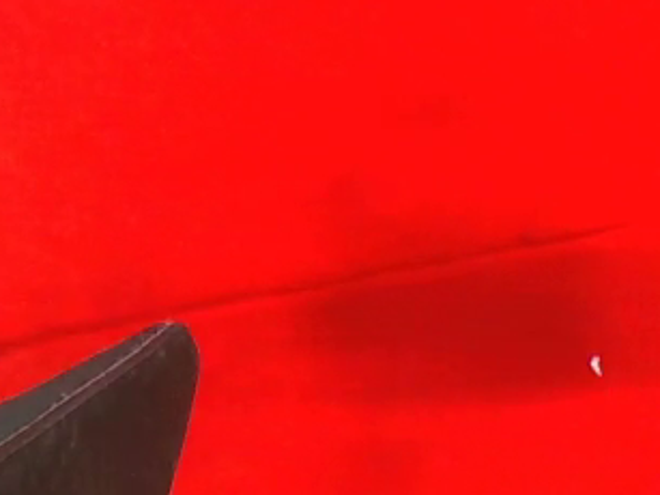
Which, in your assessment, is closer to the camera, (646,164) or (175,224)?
(646,164)

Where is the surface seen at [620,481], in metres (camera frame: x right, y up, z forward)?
(0.068, -0.055, 0.191)

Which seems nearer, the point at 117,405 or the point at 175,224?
the point at 117,405

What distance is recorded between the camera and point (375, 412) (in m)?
0.200

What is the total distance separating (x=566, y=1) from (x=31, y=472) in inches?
5.28

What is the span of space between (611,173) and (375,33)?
0.060m

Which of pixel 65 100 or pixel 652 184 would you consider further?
pixel 65 100

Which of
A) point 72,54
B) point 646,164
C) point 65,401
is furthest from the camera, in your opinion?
point 72,54

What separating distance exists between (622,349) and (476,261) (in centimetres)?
3.9

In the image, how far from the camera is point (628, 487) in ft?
0.627

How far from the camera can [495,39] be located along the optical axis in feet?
0.582

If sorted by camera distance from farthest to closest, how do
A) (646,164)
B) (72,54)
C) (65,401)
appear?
(72,54) → (646,164) → (65,401)

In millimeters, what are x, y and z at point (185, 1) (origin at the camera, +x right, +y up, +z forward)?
(-31, 54, 190)

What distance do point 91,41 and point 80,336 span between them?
6.9 centimetres

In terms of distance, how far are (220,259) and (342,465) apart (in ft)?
0.187

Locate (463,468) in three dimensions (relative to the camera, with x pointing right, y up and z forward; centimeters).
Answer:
(3.2, -5.2, 19.8)

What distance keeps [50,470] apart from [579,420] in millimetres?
124

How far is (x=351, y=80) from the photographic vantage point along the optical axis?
186 mm

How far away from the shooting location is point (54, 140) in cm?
20.2

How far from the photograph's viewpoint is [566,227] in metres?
0.182

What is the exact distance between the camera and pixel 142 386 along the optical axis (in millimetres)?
133

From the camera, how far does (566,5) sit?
0.173 m

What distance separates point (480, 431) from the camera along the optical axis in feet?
0.642
